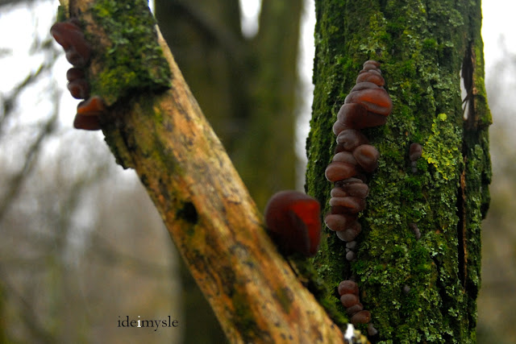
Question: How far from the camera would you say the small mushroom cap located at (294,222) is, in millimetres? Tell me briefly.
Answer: 404 mm.

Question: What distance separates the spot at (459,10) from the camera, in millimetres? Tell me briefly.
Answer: Close to 520 mm.

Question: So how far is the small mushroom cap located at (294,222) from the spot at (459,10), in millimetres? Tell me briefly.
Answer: 239 mm

